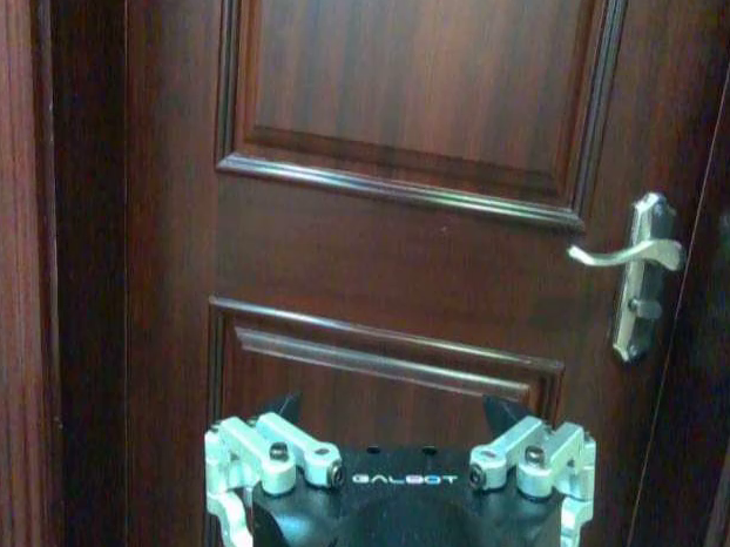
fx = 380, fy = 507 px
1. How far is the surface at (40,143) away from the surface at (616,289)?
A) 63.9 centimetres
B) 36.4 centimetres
A
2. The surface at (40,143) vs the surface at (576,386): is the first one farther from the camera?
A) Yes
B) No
B
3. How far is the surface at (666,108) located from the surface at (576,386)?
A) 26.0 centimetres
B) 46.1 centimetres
A
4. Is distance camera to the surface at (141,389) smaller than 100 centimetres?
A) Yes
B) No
A
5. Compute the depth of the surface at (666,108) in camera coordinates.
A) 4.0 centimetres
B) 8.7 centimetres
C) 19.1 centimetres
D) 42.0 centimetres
D
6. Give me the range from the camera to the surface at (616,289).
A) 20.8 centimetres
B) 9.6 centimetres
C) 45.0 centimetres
C
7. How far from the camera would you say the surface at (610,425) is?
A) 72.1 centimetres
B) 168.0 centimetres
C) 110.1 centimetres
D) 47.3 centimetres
D
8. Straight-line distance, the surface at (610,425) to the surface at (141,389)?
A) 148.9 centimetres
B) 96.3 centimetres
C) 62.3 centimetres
C
